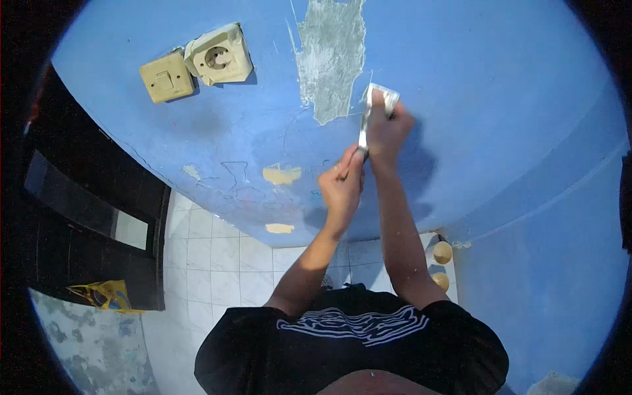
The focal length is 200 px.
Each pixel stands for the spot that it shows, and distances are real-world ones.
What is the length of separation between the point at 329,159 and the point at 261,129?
18.5cm

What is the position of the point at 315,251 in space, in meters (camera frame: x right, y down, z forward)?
(-0.020, 0.093, 0.376)

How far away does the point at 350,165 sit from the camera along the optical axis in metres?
0.34

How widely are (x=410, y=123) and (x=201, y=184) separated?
56.8 centimetres

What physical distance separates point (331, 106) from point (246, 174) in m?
0.30

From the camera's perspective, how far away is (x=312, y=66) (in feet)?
0.79

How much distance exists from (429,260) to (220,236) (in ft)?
6.07

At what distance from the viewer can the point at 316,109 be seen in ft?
1.07

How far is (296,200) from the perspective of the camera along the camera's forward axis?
714 mm

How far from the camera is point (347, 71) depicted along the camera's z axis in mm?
255

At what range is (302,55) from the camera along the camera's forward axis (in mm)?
222

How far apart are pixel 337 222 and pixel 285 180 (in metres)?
0.27

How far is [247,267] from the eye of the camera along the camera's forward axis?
1588 mm

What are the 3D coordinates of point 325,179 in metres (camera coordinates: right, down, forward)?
(-0.001, -0.038, 0.334)

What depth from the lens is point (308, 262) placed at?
0.38 metres

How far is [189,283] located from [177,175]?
1.71 meters

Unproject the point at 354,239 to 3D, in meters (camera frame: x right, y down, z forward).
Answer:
(0.216, 0.285, 1.509)

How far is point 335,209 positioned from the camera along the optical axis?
1.133ft
